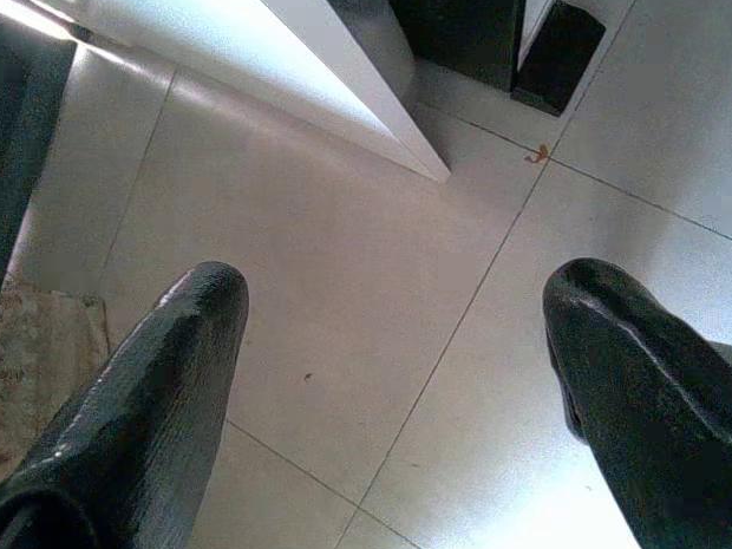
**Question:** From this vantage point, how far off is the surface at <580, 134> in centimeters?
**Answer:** 63.2 cm.

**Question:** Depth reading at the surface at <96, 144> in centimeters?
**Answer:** 87.9 cm.

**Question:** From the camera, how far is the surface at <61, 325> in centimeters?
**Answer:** 93.5 cm.

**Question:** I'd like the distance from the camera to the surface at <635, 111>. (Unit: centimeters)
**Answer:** 61.2 cm.

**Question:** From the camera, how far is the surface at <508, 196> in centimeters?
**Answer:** 66.3 cm.

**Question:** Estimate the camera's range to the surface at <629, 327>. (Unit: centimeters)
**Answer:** 7.5 cm.

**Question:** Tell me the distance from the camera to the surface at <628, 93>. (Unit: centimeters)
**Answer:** 61.3 cm.

